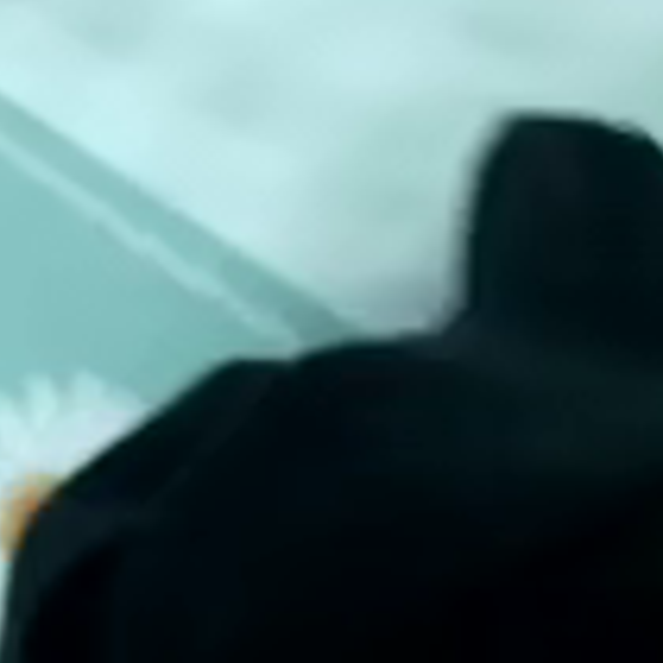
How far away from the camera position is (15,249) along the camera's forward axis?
24.52 inches

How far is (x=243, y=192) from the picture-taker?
0.598 metres

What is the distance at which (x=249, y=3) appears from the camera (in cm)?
63.1

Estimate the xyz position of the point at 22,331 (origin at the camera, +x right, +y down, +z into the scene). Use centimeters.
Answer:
(-13.1, 0.0, 60.4)

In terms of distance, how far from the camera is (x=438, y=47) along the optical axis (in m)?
0.593

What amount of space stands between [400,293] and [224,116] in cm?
12.0

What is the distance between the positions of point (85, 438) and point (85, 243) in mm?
90

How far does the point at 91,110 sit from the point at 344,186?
0.431 ft

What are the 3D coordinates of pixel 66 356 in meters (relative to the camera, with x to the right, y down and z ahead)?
(-0.110, 0.010, 0.593)

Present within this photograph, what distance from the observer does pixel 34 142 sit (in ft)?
2.112

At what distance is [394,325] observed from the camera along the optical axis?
0.552m

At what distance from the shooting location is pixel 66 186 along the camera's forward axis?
0.627 m

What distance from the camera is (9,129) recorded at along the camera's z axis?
2.137 feet

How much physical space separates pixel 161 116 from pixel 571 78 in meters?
0.173

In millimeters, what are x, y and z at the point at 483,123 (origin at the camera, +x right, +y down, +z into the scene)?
(57, -80, 572)

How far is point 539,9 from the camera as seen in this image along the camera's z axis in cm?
58.3

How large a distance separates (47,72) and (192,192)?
0.350ft

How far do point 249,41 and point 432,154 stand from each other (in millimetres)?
105
